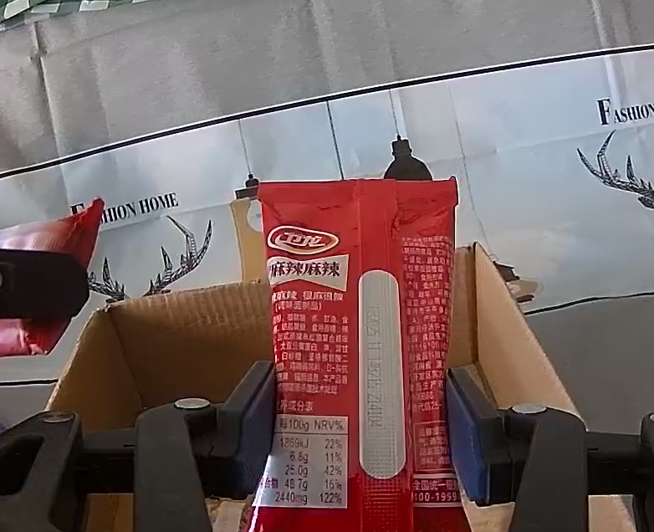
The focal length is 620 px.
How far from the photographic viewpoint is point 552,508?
0.222 ft

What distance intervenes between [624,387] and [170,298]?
34.8cm

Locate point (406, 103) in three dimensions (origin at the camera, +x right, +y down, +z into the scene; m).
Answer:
(0.086, -0.178, 0.666)

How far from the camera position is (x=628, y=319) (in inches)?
20.05

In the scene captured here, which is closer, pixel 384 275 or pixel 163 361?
pixel 384 275

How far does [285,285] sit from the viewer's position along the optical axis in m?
0.134

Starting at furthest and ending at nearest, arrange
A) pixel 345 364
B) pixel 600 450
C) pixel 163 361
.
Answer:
pixel 163 361 > pixel 345 364 > pixel 600 450

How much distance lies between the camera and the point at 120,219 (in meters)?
0.699

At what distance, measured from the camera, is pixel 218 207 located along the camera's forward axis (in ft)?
2.276

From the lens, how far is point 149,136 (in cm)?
67.6

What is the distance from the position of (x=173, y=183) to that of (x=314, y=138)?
0.167 m

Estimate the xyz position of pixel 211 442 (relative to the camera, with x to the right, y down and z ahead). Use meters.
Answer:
(-0.019, 0.028, 0.097)

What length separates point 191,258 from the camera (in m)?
0.704

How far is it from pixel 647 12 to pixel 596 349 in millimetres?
426

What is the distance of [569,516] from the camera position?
65 millimetres

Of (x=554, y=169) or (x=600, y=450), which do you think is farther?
(x=554, y=169)

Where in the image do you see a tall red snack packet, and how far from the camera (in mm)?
(360, 342), 128 mm
